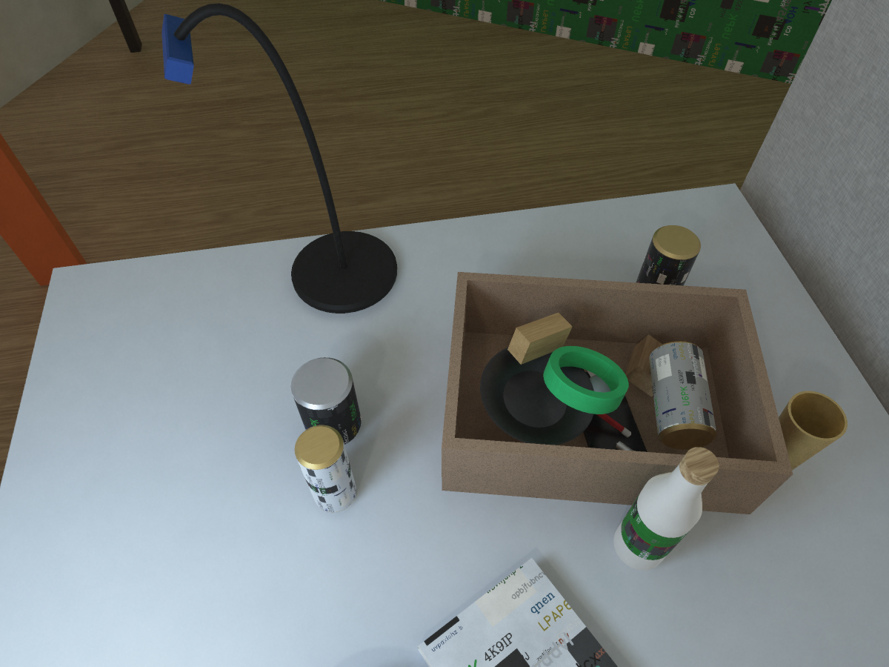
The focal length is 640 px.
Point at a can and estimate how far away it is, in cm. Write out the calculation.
Pixel: (326, 468)
Edges: (305, 477), (347, 459)
Size in the image = sqrt((347 - 305)^2 + (477 - 459)^2) = 46 px
Physical size ≈ 4.9 cm
Depth = focal length * physical size / size in the image = 640 * 4.9 / 46 = 68.2 cm
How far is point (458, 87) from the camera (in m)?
2.723
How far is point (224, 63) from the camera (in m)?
2.828
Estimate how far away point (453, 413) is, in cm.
73.4
